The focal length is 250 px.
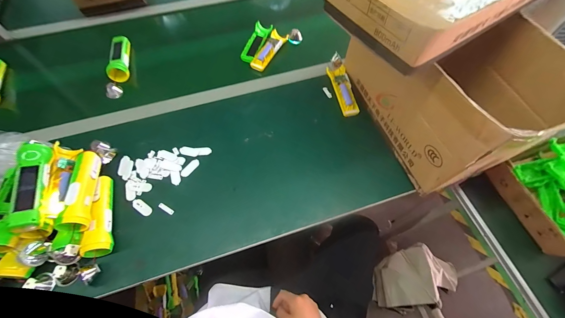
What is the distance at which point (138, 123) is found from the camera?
2.164 ft

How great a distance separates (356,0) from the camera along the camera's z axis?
0.38 metres

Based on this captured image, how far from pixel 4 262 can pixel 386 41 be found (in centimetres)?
75.5

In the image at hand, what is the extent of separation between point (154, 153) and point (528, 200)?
0.86 m

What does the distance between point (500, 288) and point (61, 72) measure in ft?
6.79

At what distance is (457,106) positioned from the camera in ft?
1.31

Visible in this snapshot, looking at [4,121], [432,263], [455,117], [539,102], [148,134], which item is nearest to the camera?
[455,117]

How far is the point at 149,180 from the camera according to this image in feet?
1.89

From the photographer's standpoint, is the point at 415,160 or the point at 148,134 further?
the point at 148,134

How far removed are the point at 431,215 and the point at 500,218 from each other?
0.614 ft

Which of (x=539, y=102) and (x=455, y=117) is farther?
(x=539, y=102)

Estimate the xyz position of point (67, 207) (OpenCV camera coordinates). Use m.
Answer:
(-0.390, 0.089, 0.450)

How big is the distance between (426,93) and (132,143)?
2.176ft

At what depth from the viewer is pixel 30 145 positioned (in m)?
0.48

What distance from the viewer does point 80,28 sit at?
823mm

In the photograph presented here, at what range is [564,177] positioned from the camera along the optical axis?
0.55 m

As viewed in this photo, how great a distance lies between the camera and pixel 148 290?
108.6 cm

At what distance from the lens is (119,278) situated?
1.580 ft

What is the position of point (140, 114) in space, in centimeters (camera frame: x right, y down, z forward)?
(-38.3, -12.1, 66.8)

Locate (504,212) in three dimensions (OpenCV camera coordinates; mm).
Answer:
(583, 139, 651)

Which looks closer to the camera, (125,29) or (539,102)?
(539,102)

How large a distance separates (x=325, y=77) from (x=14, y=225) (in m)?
0.74

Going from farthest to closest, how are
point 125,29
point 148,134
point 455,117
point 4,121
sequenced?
point 125,29
point 4,121
point 148,134
point 455,117
